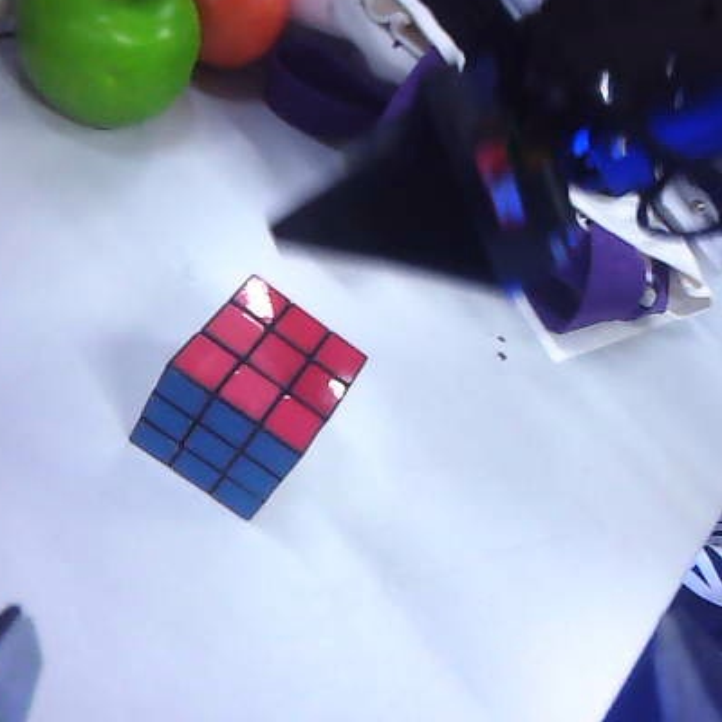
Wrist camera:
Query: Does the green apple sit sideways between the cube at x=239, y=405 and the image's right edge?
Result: no
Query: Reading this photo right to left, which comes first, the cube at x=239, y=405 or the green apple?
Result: the cube
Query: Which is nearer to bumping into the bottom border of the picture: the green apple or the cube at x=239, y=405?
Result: the cube
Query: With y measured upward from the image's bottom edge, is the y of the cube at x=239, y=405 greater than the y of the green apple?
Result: no
